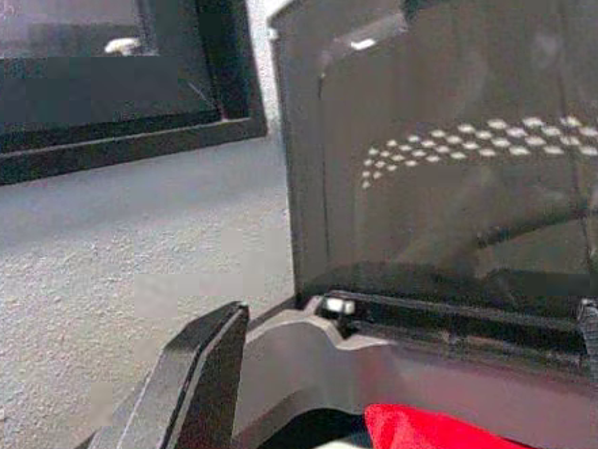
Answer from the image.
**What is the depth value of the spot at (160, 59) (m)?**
0.625 metres

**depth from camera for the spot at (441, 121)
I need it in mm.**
391 millimetres

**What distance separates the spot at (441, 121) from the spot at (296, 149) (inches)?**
5.4 inches

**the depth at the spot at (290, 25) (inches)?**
18.1 inches

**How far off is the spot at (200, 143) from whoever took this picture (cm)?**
60.8 centimetres

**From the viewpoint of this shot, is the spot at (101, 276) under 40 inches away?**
Yes

